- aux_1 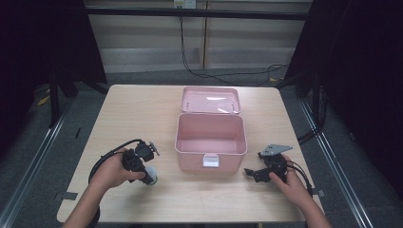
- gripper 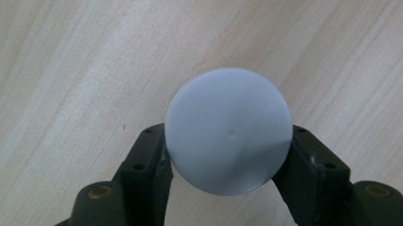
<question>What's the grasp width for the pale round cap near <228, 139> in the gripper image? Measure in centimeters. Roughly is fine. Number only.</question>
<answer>4</answer>
